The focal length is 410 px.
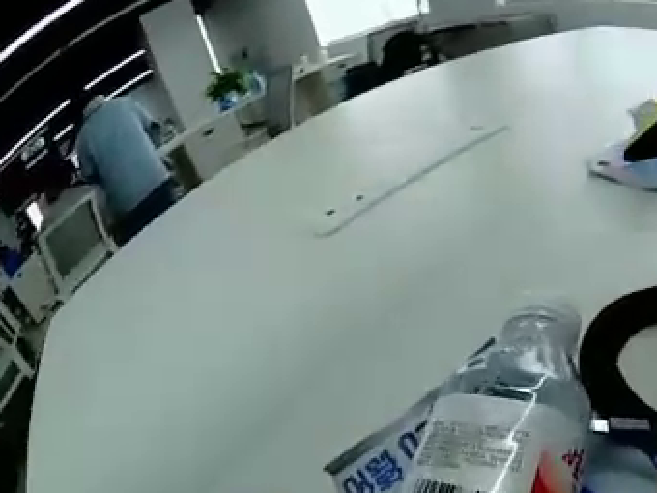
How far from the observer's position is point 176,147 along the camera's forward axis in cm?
295.3

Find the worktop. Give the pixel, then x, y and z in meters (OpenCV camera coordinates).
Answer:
(261, 350), at (-0.051, 0.073, 0.294)

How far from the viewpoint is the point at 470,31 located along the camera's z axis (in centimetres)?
230.4

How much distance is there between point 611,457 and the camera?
4.68 inches

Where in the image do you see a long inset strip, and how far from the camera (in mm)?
(404, 178), 442 mm

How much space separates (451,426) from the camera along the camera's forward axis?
0.11 m

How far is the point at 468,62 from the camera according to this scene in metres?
1.02

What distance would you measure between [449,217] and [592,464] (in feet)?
0.80

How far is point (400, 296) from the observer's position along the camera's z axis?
0.27 m

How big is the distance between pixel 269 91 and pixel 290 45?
2878 mm

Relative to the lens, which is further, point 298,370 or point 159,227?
point 159,227

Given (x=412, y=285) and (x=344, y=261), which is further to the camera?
(x=344, y=261)

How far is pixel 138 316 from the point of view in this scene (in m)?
0.47

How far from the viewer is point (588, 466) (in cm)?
12.2

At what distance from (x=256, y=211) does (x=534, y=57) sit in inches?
32.05

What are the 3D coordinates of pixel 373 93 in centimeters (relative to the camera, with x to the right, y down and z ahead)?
(9.0, -39.0, 99.3)

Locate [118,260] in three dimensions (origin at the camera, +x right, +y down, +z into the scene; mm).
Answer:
(-435, 0, 765)

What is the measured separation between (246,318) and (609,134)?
0.42 m

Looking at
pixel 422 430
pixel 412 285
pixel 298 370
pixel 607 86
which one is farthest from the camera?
pixel 607 86
